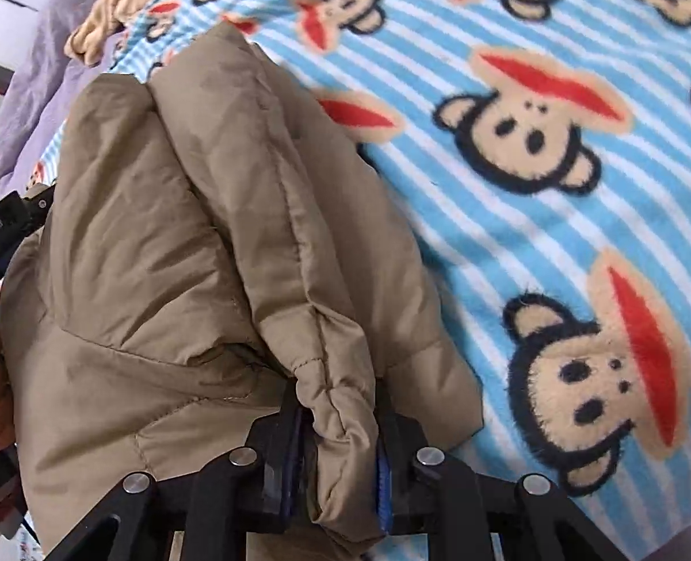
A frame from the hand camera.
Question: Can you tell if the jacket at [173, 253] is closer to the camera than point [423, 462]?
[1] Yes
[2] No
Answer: 2

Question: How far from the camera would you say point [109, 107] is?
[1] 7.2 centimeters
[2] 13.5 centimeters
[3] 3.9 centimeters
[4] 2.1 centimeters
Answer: 2

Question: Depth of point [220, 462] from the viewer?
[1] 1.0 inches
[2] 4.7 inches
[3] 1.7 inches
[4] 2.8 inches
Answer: 4

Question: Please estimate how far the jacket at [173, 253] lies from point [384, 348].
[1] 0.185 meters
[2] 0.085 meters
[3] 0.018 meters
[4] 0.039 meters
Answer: 2

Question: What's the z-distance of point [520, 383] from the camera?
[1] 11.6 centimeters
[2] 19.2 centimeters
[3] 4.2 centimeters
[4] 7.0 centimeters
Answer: 1

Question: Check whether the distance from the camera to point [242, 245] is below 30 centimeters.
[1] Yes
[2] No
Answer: 1

